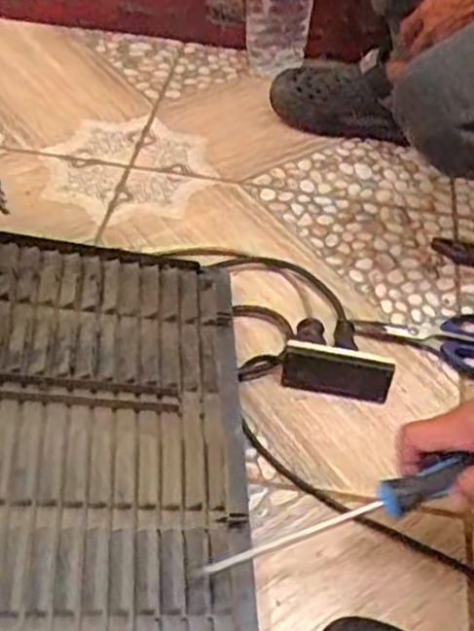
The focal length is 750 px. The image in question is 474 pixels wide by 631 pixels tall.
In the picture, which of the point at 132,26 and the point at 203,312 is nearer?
the point at 203,312

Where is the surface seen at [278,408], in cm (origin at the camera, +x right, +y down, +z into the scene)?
(3.9, 8.7, 69.3)

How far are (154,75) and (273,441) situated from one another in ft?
2.12

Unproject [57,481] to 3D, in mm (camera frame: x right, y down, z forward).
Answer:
(-136, 127, 575)

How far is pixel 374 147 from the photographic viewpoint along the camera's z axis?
3.230ft

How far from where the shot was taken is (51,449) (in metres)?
0.59

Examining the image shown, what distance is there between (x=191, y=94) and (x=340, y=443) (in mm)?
593

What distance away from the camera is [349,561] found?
597mm

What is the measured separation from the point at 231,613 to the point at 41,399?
0.23m

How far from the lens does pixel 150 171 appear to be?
92.7cm

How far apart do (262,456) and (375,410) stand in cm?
12.0

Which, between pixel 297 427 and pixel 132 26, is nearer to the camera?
pixel 297 427

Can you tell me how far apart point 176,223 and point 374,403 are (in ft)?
1.05

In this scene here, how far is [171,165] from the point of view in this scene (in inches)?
36.82

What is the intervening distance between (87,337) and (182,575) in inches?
8.97

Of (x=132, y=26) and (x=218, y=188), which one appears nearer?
(x=218, y=188)

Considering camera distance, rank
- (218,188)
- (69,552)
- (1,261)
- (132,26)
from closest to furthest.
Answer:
(69,552) → (1,261) → (218,188) → (132,26)

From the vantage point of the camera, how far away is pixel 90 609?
0.53m

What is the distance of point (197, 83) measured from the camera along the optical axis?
1.07 metres

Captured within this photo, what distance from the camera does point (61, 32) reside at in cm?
113.5

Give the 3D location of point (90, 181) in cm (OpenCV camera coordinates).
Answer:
(-17.4, -16.0, 89.9)

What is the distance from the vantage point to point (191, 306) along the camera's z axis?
72.1cm

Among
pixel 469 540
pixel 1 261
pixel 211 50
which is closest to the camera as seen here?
pixel 469 540
